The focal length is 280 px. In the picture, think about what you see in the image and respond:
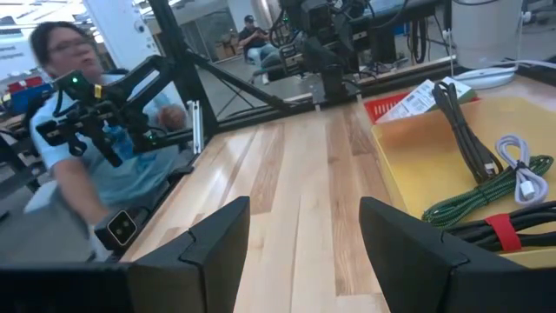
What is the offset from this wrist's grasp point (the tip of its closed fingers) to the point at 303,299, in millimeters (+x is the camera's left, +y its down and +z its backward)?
(-14, 119, -164)

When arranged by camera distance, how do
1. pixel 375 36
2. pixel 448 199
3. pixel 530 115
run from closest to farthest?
pixel 448 199 → pixel 530 115 → pixel 375 36

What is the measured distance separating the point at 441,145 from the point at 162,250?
43.7cm

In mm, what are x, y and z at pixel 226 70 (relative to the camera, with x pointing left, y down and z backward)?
(139, -234, -751)

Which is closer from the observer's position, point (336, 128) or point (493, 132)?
point (493, 132)

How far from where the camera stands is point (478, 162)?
322mm

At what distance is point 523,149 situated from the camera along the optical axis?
12.37 inches

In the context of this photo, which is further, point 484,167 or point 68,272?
point 484,167

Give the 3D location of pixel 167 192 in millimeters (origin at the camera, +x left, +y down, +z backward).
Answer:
(227, 70, -573)

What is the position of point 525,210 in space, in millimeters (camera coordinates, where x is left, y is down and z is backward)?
(-223, 47, -252)

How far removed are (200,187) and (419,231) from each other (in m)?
0.516

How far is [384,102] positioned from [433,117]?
5.38 inches

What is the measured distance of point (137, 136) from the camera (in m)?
0.855

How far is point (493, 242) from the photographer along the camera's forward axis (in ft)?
0.808

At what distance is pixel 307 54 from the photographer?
536 mm

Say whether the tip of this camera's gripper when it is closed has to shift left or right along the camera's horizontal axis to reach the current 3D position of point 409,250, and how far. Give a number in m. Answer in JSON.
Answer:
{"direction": "right", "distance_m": 0.024}

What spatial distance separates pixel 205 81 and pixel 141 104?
0.245m

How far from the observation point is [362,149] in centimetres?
49.0

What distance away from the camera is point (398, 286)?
3.11 inches

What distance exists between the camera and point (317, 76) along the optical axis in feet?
2.634

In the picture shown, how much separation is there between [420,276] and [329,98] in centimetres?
69.0

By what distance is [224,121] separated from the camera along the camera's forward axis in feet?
2.698

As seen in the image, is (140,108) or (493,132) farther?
(140,108)

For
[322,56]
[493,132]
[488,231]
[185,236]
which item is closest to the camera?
[185,236]

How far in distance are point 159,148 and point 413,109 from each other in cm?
72.4

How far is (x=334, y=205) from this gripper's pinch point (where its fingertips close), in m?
0.285

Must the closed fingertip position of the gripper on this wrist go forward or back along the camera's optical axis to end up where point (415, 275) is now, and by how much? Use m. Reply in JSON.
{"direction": "back", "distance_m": 0.039}
